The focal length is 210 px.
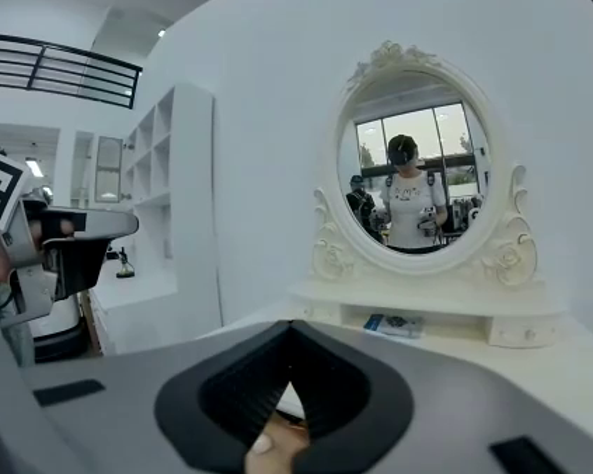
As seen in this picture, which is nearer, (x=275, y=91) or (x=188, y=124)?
(x=275, y=91)

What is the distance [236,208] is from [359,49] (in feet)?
2.872

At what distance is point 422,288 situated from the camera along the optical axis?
1.790 ft

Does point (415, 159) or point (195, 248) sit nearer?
point (415, 159)

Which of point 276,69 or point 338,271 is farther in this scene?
point 276,69

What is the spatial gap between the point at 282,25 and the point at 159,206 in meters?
1.481

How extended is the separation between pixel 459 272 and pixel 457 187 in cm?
23.5

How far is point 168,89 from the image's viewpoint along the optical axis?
3.090ft

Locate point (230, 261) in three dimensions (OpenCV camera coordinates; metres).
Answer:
(-0.346, 0.133, 1.089)

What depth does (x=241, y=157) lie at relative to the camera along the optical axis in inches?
38.41

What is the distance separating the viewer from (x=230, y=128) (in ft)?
3.323

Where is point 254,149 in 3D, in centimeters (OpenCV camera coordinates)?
(-19.6, -40.8, 92.3)

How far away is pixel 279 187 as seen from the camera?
2.813 feet

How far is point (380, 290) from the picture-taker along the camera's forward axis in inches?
23.53

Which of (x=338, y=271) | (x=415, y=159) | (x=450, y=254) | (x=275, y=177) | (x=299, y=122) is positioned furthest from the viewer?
(x=275, y=177)

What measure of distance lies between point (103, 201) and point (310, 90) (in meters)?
1.735

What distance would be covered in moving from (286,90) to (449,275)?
90.8 centimetres

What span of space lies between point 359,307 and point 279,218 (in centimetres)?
46.5

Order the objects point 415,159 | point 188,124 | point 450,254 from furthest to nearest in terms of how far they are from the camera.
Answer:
point 188,124 → point 415,159 → point 450,254

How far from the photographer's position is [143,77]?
2.055m

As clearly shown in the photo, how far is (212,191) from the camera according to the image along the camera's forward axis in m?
1.128

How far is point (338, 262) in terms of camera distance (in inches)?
26.88

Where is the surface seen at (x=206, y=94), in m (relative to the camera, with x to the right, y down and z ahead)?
(-0.541, -0.852, 1.048)
